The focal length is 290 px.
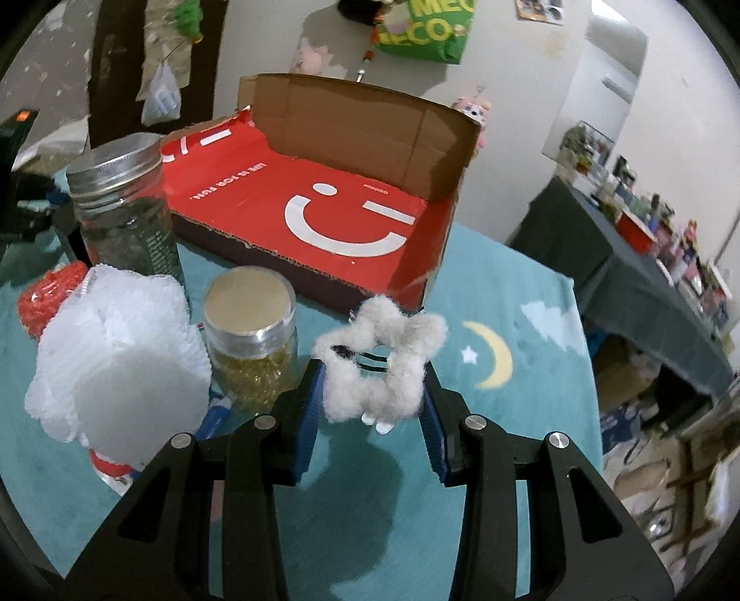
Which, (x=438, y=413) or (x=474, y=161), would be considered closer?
(x=438, y=413)

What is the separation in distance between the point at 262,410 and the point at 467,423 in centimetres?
11.1

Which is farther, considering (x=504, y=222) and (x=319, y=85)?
(x=504, y=222)

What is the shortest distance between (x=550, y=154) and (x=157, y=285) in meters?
1.292

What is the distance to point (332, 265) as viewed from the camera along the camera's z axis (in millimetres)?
243

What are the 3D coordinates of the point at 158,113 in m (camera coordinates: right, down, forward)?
(-0.949, -0.824, 0.835)

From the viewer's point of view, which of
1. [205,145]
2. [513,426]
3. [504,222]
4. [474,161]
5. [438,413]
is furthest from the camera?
[504,222]

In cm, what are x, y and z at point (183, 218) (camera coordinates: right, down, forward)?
(-14.6, -6.1, 18.8)

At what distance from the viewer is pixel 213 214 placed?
0.845 ft

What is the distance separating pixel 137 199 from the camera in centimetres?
9.5

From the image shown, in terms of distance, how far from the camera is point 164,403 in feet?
0.265

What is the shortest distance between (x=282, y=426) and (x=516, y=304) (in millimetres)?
270

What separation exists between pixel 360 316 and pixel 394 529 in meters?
0.116

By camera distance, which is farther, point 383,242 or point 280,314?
point 383,242

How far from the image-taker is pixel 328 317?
0.670 ft

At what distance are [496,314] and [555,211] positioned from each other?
86.2cm

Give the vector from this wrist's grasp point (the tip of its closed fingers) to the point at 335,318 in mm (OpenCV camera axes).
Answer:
(-24, -19, 76)

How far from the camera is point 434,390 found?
0.303 feet

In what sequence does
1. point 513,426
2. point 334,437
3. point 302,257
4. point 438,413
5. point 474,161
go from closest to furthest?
point 438,413, point 334,437, point 513,426, point 302,257, point 474,161

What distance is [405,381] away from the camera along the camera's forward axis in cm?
9.9

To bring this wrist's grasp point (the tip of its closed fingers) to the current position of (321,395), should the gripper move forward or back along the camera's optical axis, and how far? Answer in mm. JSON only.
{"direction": "back", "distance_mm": 25}

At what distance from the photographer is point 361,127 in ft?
1.141

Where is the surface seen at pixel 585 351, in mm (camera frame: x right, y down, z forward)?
(233, 60, 235)

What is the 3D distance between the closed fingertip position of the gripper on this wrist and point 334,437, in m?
0.050

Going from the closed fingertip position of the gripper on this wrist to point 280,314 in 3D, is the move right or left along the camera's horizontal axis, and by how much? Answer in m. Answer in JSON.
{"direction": "left", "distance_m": 0.034}

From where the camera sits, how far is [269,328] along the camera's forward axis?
0.325 feet

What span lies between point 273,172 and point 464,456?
39.1cm
